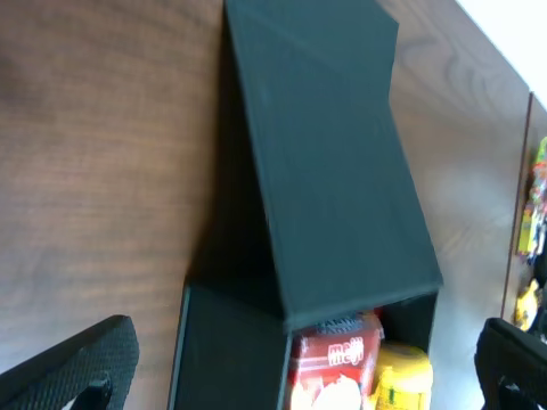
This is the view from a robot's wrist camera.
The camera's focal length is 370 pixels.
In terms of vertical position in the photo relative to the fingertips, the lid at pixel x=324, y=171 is further up.
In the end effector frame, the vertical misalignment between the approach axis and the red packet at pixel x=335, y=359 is 78mm down.
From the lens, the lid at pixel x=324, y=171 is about 230mm away.
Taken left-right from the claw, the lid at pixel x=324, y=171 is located 13mm to the right.
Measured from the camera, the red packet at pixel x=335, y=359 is 185mm away.
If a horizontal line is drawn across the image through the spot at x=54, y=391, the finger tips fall above it.
